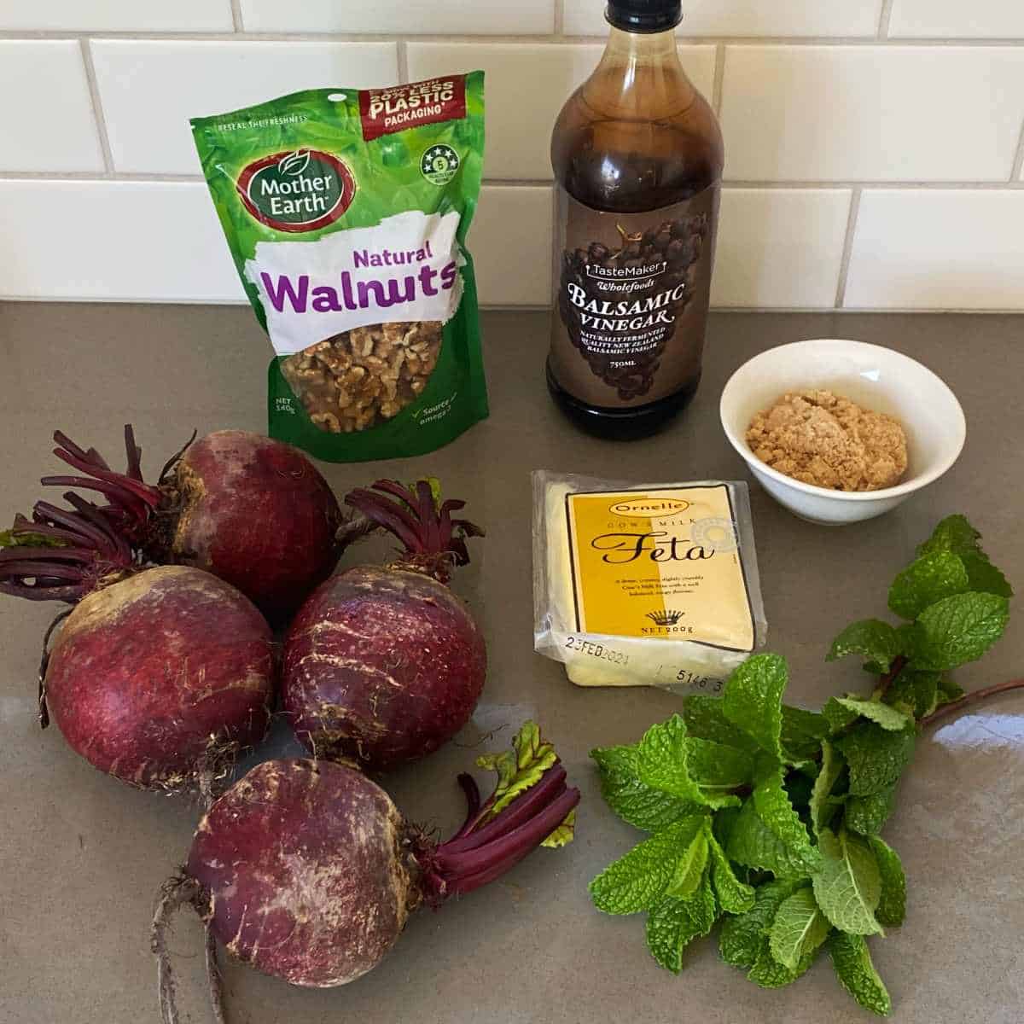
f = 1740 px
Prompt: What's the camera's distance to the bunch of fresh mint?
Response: 66.5 cm or so.

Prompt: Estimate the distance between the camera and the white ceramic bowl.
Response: 80.3 cm.

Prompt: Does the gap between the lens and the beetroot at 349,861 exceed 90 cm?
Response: no

